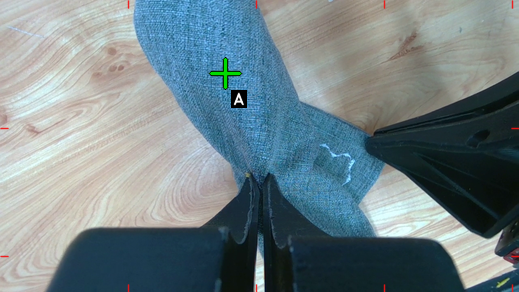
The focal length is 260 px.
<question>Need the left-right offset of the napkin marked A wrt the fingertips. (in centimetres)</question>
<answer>left: 1.6 centimeters</answer>
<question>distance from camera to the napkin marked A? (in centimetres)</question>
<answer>11.8 centimeters</answer>
